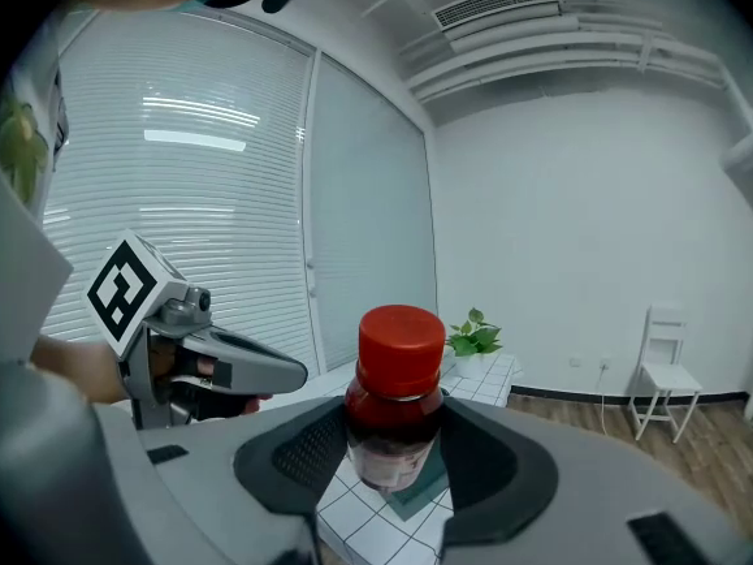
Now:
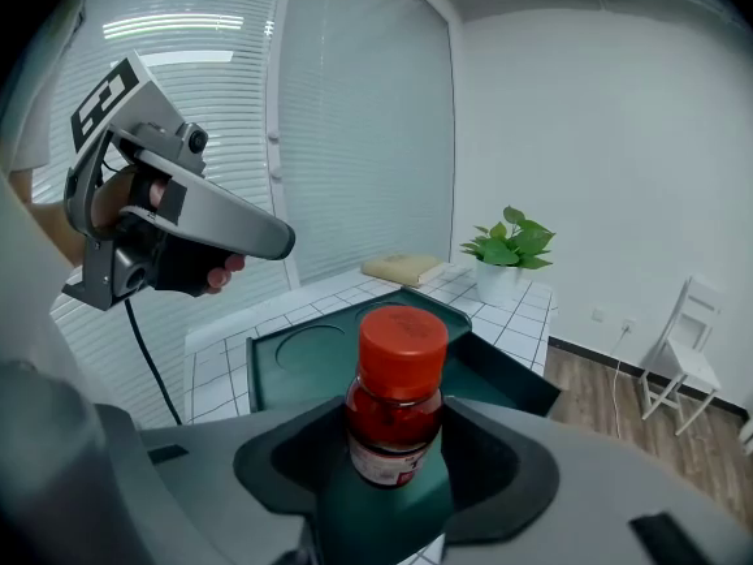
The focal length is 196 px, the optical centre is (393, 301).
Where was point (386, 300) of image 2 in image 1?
hidden
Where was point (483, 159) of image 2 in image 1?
[457, 250]
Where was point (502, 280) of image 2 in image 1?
[473, 359]
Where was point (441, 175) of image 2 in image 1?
[425, 268]
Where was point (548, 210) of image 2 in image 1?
[514, 284]
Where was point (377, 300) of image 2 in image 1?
hidden
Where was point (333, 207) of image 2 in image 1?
[349, 310]
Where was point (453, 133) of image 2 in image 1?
[432, 232]
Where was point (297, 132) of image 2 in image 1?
[324, 257]
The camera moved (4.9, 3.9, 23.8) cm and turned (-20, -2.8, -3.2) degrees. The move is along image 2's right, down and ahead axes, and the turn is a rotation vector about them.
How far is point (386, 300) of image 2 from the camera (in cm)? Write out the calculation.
Match in image 1: hidden, so can't triangulate
Depth ≈ 31.0 cm
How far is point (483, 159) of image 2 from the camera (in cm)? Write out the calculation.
Match in image 1: (457, 250)
Lens distortion: too large to triangulate
Depth ≈ 104.4 cm
